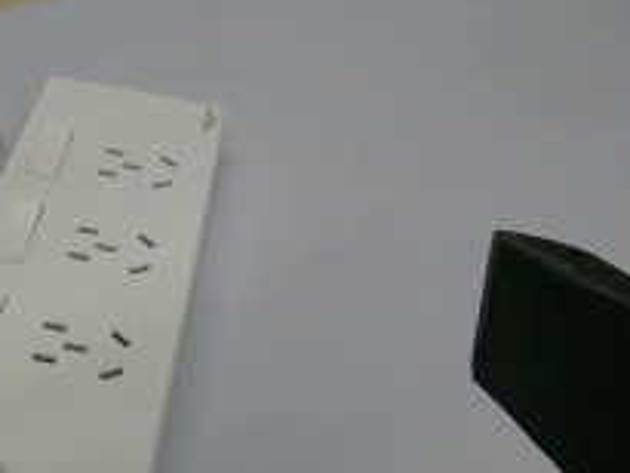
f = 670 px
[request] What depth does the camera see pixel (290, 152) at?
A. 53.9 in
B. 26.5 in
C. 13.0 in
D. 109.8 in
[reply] C.
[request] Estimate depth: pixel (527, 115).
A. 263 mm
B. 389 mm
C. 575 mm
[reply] B.
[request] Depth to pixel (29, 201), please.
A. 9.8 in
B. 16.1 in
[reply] A.
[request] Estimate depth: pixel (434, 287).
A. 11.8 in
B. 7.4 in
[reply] A.
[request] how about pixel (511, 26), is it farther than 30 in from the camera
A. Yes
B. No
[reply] B.
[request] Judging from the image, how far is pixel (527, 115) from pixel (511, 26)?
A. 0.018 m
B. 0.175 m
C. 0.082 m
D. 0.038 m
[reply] C.
